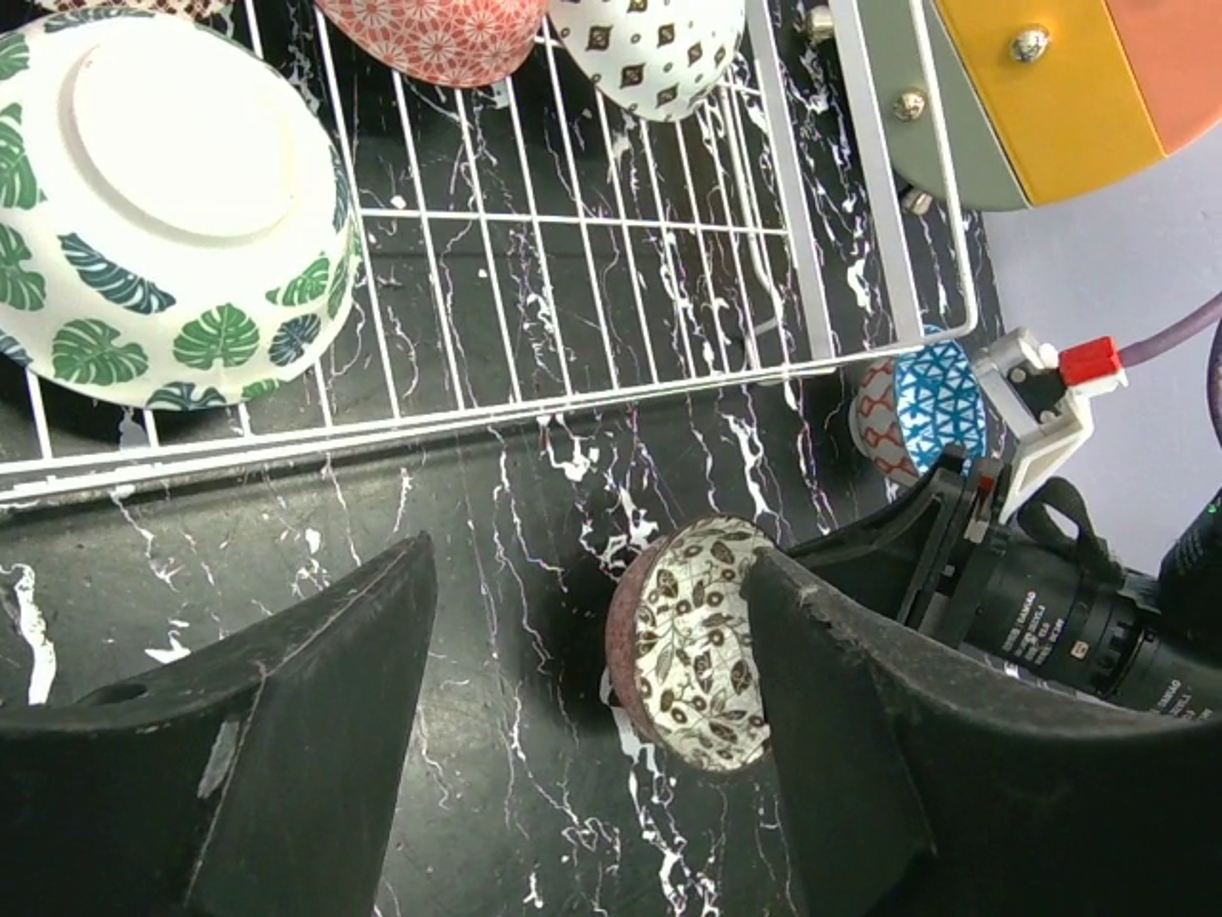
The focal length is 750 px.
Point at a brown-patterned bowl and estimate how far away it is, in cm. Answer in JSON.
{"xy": [707, 640], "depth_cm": 38.5}
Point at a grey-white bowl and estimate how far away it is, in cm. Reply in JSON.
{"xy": [650, 46], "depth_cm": 33.5}
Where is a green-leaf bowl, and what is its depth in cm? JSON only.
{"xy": [174, 213], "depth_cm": 18.3}
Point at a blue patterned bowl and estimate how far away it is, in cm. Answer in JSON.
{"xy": [927, 402], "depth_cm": 54.3}
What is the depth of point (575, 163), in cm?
40.1
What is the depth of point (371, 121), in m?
0.33
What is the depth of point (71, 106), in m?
0.17
